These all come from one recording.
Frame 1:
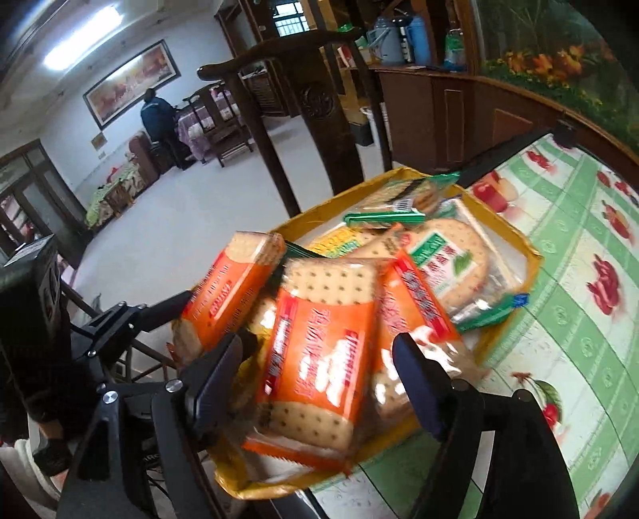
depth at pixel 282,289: 0.5 feet
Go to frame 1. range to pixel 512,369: 0.4 feet
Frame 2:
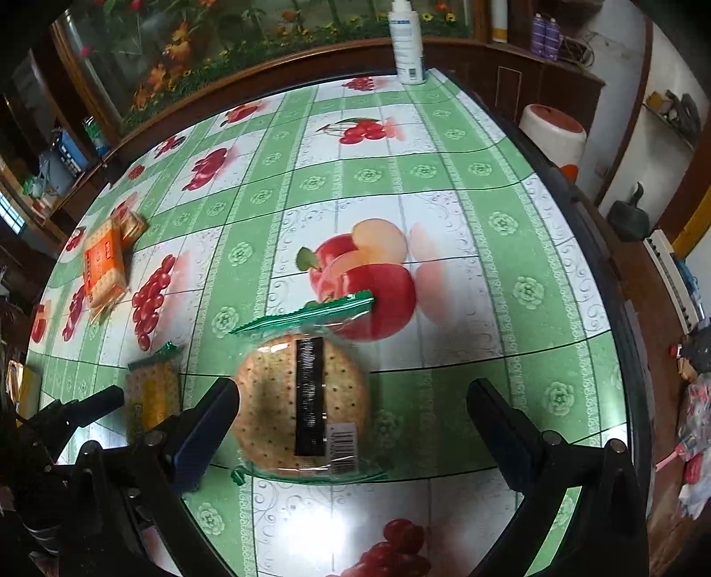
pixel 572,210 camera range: 0.5 feet
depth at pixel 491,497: 0.3 feet
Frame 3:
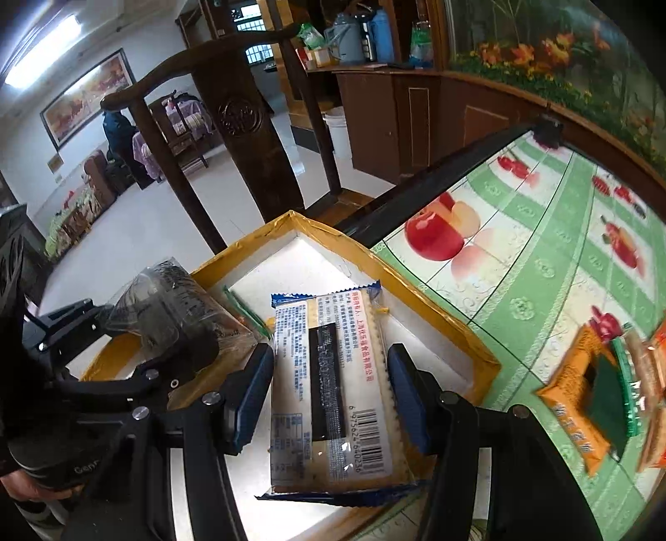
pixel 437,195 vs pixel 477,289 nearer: pixel 477,289
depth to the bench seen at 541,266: 0.6 feet
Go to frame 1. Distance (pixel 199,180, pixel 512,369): 9.9 feet
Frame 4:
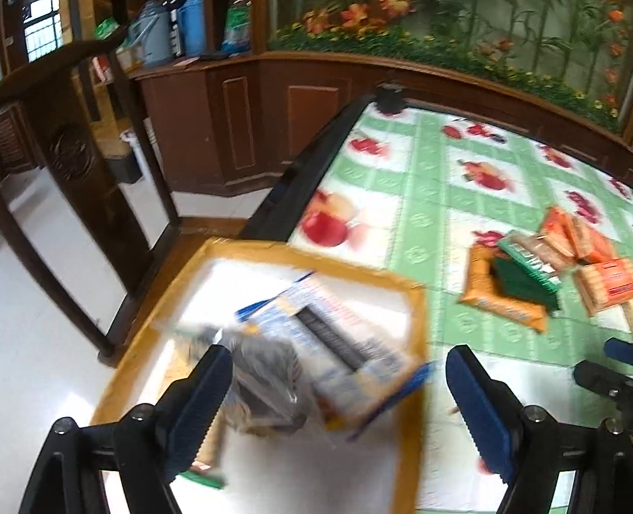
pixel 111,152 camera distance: 5.3 feet
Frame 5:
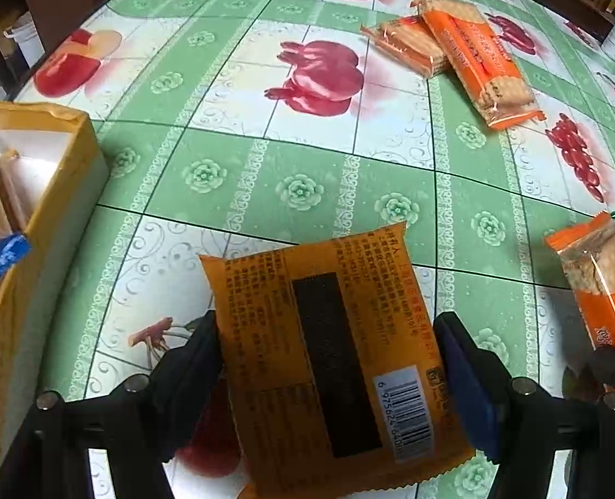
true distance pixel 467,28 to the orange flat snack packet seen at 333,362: 0.8 feet
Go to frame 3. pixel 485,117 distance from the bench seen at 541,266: 3.7 feet
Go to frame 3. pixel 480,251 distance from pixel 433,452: 0.6 feet
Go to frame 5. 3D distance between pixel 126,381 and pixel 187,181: 0.4 feet
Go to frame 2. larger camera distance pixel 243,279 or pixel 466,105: pixel 466,105
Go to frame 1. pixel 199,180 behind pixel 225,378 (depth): 7.9 feet
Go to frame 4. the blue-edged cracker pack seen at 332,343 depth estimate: 0.6 feet
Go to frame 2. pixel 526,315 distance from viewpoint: 0.5 feet
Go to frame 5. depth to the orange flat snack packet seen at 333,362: 0.3 feet
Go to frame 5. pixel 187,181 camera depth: 0.5 feet
